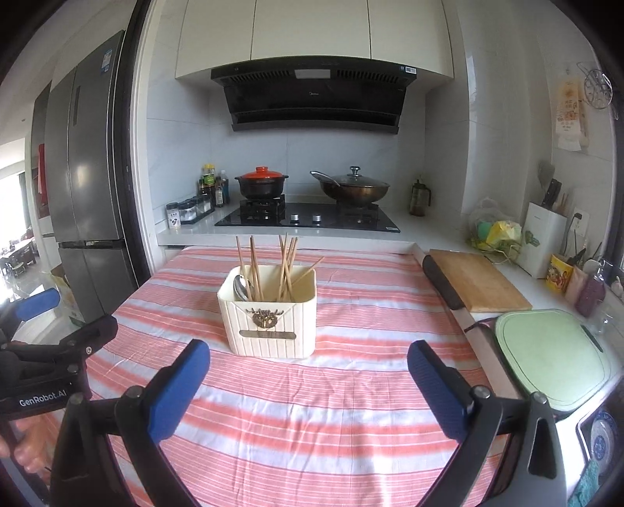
Tell me which of point (292, 401) and point (375, 321) sits nearer to the lens. Weighing point (292, 401) against point (375, 321) for camera distance, the nearer is point (292, 401).
Estimate, in the real 3D scene, the distance from point (375, 321) to point (117, 298). From point (375, 321) to point (117, 298) it is 125.1 cm.
Work out how far point (117, 298) is from the camera's viewpoint. Relative to the camera, point (117, 298) sits at a depth of 97.3 cm.
Depth to point (315, 151), please. The z-distance from the camera to point (315, 151) is 119.6 cm.
What distance separates point (315, 151) from point (360, 240)? As the crow flies, point (315, 151) to point (360, 240) is 68.8 cm.
